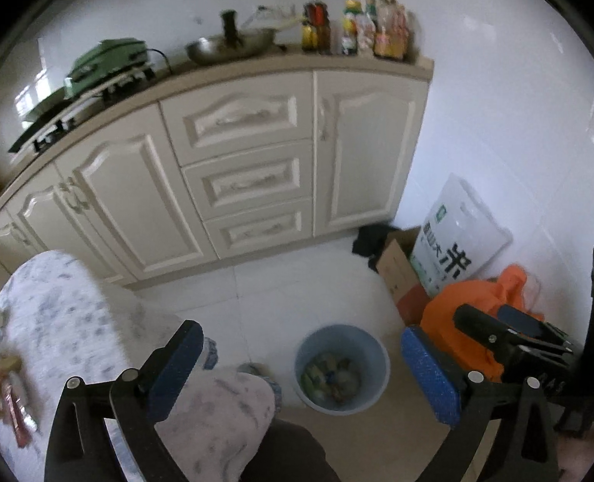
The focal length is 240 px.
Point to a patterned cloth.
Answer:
(62, 334)

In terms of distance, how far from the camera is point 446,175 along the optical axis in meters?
0.632

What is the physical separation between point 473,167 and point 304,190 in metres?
0.515

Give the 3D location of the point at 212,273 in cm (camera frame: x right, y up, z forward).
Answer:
(-36.4, -13.6, 97.9)

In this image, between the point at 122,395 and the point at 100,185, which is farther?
the point at 100,185

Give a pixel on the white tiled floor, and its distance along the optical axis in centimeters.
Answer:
[292, 295], 90.8 centimeters

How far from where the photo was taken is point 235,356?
2.488ft

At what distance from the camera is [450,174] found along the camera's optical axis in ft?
2.008

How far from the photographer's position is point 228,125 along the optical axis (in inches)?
20.13

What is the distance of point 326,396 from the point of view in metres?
0.612

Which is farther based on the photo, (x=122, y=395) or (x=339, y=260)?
(x=339, y=260)

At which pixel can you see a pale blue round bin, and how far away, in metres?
(341, 368), 0.660 metres

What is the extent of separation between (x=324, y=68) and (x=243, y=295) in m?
0.818

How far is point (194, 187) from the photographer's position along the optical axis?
0.608 m

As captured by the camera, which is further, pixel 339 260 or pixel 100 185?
pixel 339 260

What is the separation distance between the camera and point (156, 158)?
1.646 feet

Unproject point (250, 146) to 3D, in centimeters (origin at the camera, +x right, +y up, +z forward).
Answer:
(-11.7, 24.1, 57.1)

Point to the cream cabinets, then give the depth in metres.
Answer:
(238, 188), 0.657 metres

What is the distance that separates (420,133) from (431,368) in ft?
2.743

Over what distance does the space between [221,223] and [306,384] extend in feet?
1.835

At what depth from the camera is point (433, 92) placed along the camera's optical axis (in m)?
0.561
